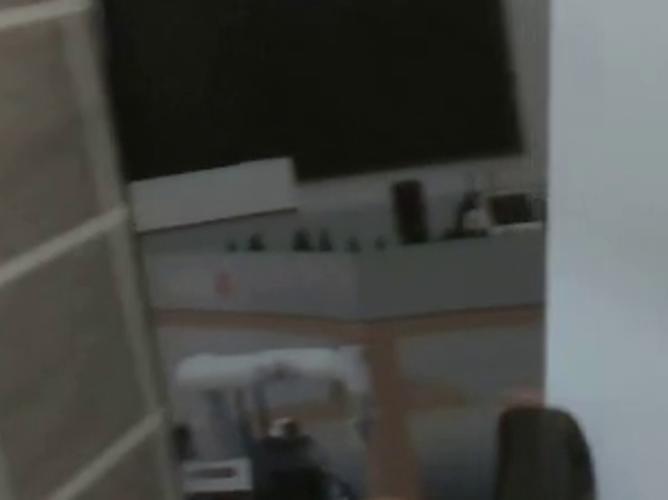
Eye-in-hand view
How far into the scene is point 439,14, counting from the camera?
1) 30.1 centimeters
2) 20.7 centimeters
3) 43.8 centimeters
3
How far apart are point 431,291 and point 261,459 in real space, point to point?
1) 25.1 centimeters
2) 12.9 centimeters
2
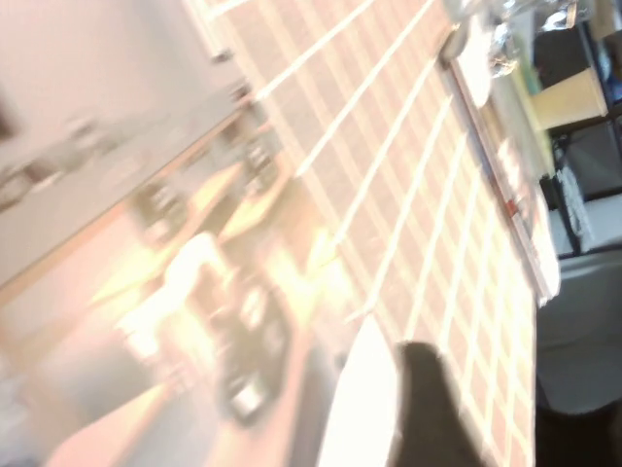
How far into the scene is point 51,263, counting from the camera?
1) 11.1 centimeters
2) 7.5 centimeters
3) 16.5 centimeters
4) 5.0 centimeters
3
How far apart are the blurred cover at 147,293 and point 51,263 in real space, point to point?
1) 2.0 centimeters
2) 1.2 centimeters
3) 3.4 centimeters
3
